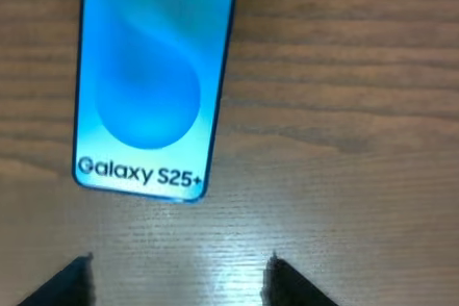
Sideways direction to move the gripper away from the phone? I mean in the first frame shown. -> right
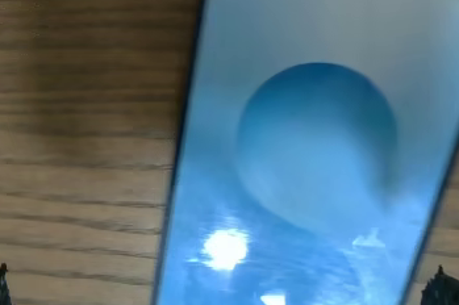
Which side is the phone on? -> right
